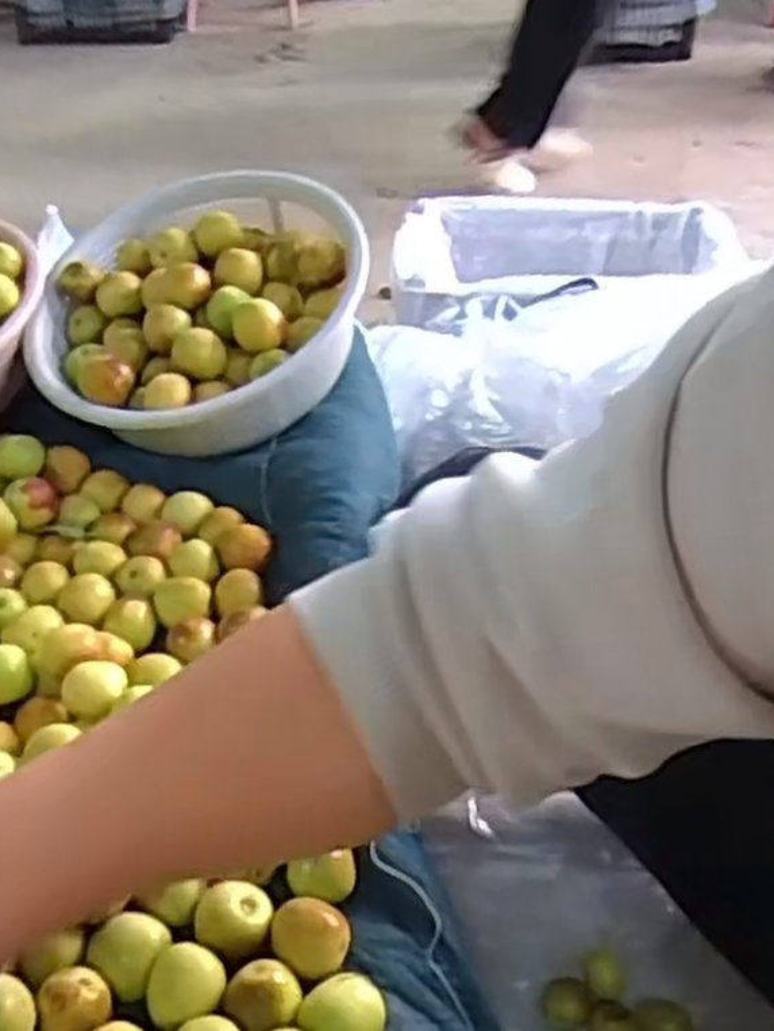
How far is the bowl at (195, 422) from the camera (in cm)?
77.6
